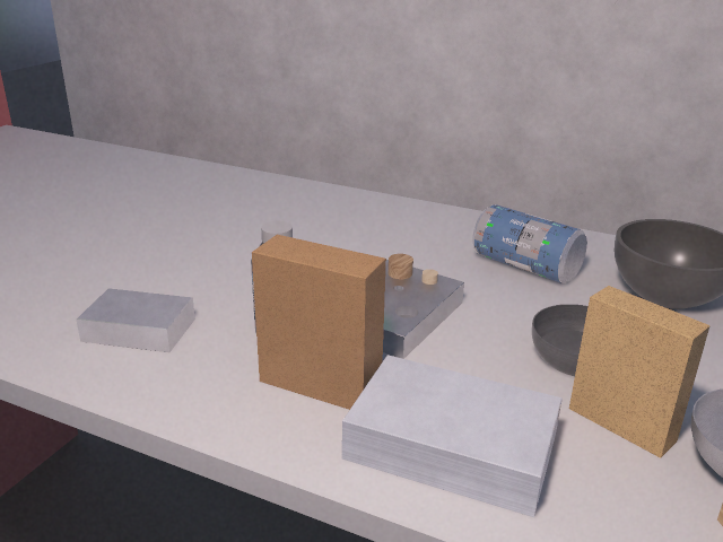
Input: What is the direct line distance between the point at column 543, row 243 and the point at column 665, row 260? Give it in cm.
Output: 15.9 centimeters.
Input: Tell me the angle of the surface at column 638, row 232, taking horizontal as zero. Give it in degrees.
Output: 85 deg.
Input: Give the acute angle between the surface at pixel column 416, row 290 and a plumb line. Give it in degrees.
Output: 90 deg.
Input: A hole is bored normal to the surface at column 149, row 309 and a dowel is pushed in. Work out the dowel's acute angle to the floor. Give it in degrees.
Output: 90 deg.
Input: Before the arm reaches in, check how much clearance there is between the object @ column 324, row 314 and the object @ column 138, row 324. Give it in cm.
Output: 10.4 centimeters.
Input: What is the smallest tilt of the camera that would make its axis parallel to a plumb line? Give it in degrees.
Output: 63 deg.
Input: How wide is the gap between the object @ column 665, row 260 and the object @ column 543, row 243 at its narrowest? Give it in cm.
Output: 3.2 centimeters.
